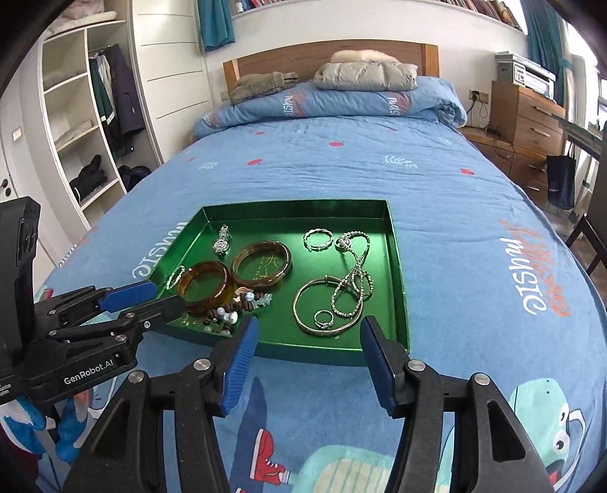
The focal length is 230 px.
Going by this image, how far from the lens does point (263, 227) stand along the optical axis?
1.133ft

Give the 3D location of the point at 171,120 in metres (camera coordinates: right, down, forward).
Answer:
(-0.956, -0.958, 1.206)

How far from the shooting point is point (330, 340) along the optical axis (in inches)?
8.10

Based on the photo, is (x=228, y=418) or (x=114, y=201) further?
(x=114, y=201)

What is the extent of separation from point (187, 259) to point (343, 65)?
1214 millimetres

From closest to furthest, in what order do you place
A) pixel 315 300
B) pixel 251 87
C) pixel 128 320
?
1. pixel 128 320
2. pixel 315 300
3. pixel 251 87

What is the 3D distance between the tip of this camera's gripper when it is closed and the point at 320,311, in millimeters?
101

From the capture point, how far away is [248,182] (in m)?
0.489

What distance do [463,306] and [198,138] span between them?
154.8cm

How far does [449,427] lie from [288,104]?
1.337m

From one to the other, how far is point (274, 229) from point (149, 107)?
1.484 m

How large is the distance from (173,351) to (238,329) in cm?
17.1

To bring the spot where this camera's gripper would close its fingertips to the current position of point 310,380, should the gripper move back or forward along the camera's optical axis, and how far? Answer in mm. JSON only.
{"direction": "forward", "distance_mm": 52}

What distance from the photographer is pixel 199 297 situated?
258mm

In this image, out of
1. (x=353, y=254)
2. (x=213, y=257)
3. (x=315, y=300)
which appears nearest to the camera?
(x=315, y=300)

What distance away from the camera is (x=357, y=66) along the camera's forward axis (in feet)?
2.875

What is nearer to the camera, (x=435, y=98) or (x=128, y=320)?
(x=128, y=320)

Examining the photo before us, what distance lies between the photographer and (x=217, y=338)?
18.8 centimetres

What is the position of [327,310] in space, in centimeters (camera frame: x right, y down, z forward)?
(1.9, 5.1, 23.1)

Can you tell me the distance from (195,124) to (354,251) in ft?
4.702

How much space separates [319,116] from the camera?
3.448ft

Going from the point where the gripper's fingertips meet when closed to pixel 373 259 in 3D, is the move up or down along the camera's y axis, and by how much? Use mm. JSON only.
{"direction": "up", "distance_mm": 35}

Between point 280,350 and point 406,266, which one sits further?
point 406,266

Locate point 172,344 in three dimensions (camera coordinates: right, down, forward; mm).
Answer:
(-153, 96, 216)

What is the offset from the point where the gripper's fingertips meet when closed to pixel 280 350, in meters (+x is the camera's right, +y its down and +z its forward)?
(-0.025, 0.038, 0.051)

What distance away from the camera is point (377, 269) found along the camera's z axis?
261 millimetres

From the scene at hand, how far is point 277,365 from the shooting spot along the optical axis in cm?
19.3
